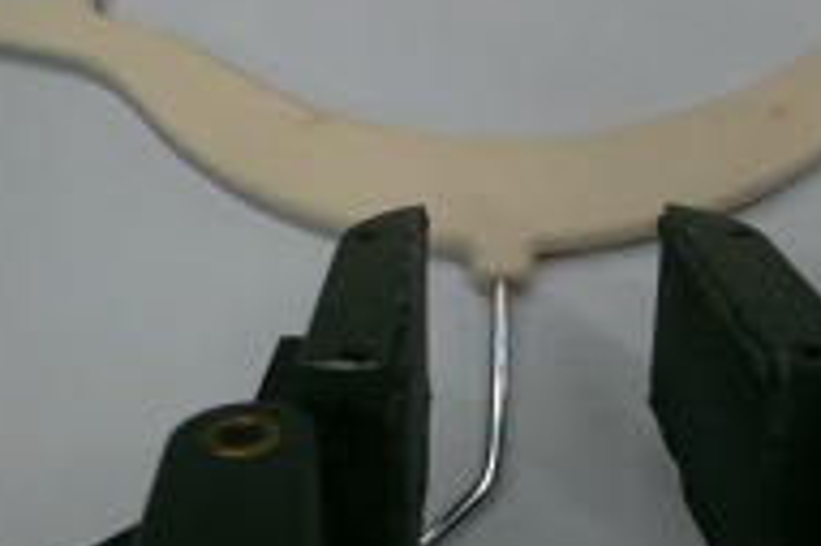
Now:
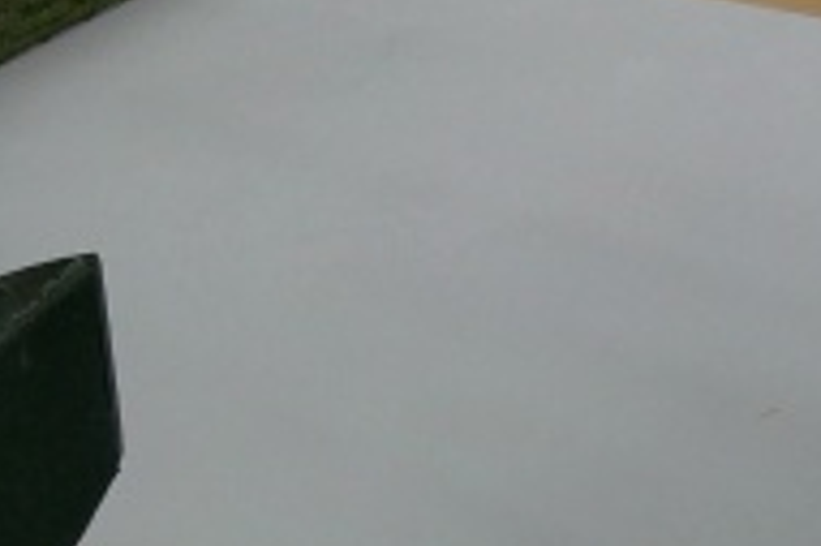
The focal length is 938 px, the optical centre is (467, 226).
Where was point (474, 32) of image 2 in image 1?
out of view
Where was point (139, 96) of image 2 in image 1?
out of view
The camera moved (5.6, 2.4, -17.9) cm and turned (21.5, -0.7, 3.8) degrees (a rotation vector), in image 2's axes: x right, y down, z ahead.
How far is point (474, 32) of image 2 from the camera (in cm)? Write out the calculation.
Match in image 1: out of view, so can't triangulate
Depth ≈ 44.2 cm
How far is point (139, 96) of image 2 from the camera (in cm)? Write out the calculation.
Match in image 1: out of view, so can't triangulate
Depth ≈ 43.0 cm
